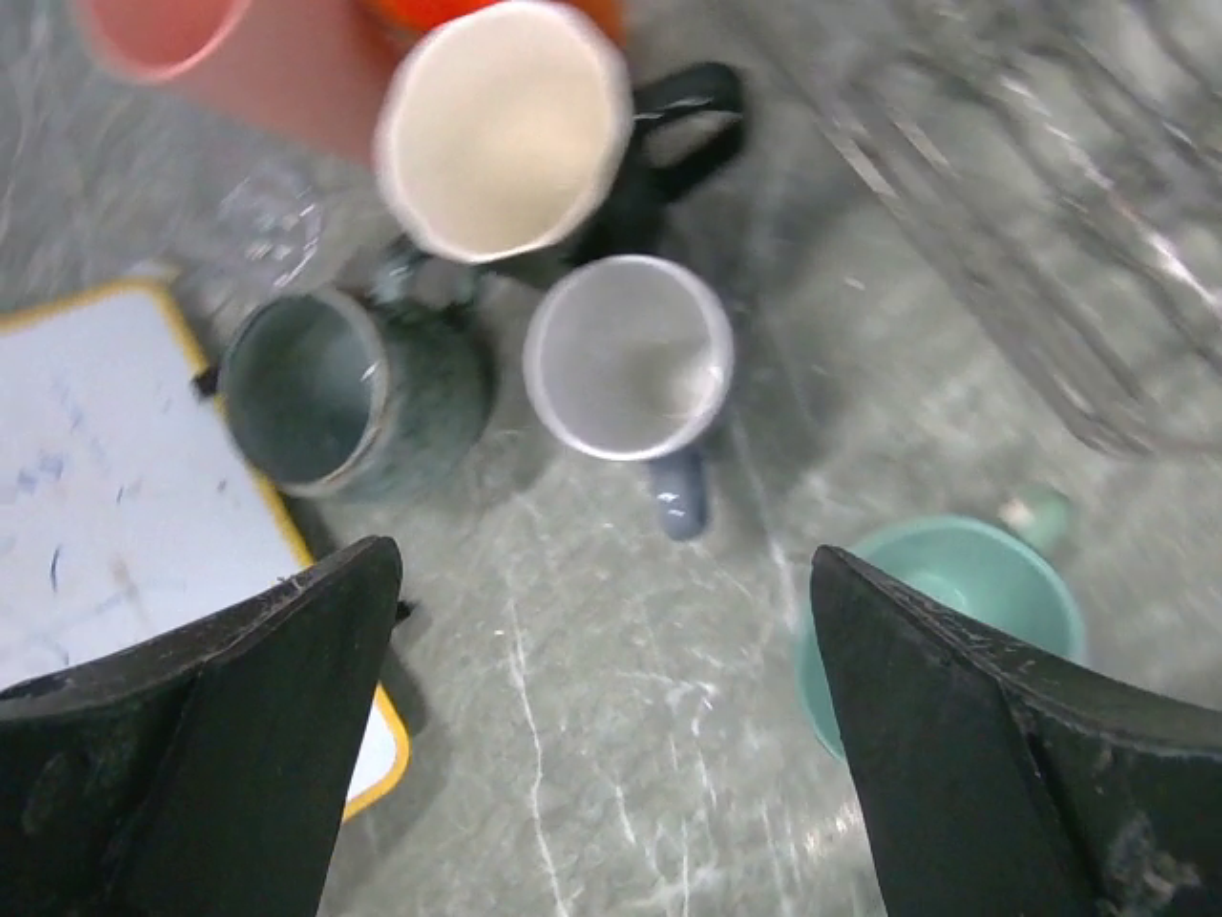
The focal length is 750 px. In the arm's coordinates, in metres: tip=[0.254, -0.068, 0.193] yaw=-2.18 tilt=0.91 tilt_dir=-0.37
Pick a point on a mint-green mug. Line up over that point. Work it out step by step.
Mint-green mug: pixel (997, 577)
Where the gripper would land: (745, 510)
Error right in the image ≈ 0.100 m
Error up in the image ≈ -0.026 m
Image right, in the arm's axes = (cos(yaw), sin(yaw)) = (cos(-2.18), sin(-2.18)) = (-0.572, -0.820)
Image up, in the arm's axes = (-sin(yaw), cos(yaw)) = (0.820, -0.572)
Move = error right × image right + error up × image up = 0.100 × (-0.572, -0.820) + (-0.026) × (0.820, -0.572) = (-0.079, -0.067) m
New position = tip + move = (0.254, -0.068) + (-0.079, -0.067) = (0.175, -0.135) m
Length of the move = √((-0.079)² + (-0.067)²) = 0.104 m
Lined up before the move (within 0.02 m)? 0.104 ≥ 0.02, so no
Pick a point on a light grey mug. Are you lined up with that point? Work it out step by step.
Light grey mug: pixel (629, 358)
Where the gripper would land: (745, 510)
Error right in the image ≈ -0.049 m
Error up in the image ≈ 0.067 m
Image right, in the arm's axes = (cos(yaw), sin(yaw)) = (cos(-2.18), sin(-2.18)) = (-0.572, -0.820)
Image up, in the arm's axes = (-sin(yaw), cos(yaw)) = (0.820, -0.572)
Move = error right × image right + error up × image up = -0.049 × (-0.572, -0.820) + 0.067 × (0.820, -0.572) = (0.083, 0.002) m
New position = tip + move = (0.254, -0.068) + (0.083, 0.002) = (0.337, -0.066) m
Length of the move = √(0.083² + 0.002²) = 0.083 m
Lined up (within 0.02 m)? 0.083 ≥ 0.02, so no
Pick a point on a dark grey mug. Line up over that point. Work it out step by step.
Dark grey mug: pixel (306, 388)
Where the gripper would land: (745, 510)
Error right in the image ≈ -0.193 m
Error up in the image ≈ 0.055 m
Image right, in the arm's axes = (cos(yaw), sin(yaw)) = (cos(-2.18), sin(-2.18)) = (-0.572, -0.820)
Image up, in the arm's axes = (-sin(yaw), cos(yaw)) = (0.820, -0.572)
Move = error right × image right + error up × image up = -0.193 × (-0.572, -0.820) + 0.055 × (0.820, -0.572) = (0.155, 0.127) m
New position = tip + move = (0.254, -0.068) + (0.155, 0.127) = (0.409, 0.059) m
Length of the move = √(0.155² + 0.127²) = 0.200 m
Lined up before the move (within 0.02 m)? 0.200 ≥ 0.02, so no
